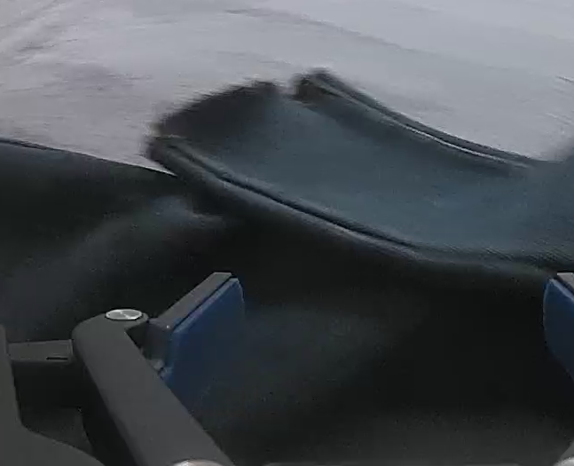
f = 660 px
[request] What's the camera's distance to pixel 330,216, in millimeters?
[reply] 238 mm
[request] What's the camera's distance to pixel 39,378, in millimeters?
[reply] 99 mm
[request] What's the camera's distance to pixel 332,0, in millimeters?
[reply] 458 mm
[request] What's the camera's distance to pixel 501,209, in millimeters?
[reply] 234 mm
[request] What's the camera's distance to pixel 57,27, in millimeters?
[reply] 438 mm
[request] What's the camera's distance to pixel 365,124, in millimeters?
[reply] 315 mm
